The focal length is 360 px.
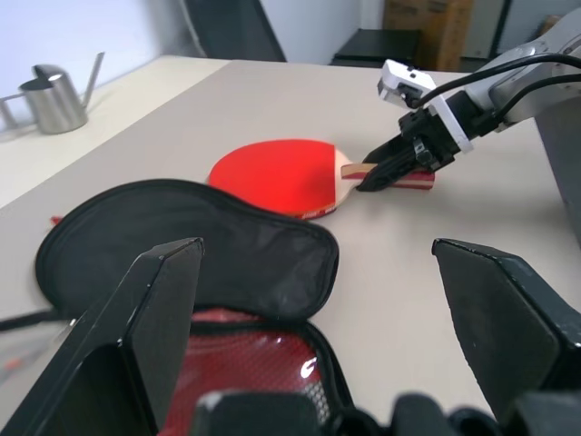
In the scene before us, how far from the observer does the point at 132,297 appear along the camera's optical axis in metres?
0.066

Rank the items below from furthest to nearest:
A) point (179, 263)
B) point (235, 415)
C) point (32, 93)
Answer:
1. point (32, 93)
2. point (179, 263)
3. point (235, 415)

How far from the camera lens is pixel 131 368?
6.0cm

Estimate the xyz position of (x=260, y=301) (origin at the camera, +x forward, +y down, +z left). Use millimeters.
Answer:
(272, 61, 22)

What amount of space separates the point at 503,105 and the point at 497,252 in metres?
0.289

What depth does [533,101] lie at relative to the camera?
11.68 inches

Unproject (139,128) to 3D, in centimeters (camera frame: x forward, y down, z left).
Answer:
(54.7, -14.2, 23.1)

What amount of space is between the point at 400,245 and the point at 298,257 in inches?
3.76

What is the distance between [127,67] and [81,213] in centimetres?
53.4

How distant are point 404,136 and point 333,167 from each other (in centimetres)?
8.9

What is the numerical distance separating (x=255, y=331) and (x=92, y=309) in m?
0.202

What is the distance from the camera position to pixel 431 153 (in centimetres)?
34.6

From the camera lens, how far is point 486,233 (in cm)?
33.1

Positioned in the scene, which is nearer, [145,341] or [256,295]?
[145,341]

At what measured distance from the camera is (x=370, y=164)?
38.5cm

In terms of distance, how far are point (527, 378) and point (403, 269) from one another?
0.797 feet

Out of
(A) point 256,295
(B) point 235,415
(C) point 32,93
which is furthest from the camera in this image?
(C) point 32,93

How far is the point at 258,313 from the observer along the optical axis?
0.259 meters

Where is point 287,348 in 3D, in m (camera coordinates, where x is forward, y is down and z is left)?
(0.248, 0.089, 0.002)

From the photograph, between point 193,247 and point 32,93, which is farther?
point 32,93

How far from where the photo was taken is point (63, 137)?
0.545 metres

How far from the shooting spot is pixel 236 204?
367 millimetres

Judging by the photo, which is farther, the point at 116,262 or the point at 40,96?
the point at 40,96
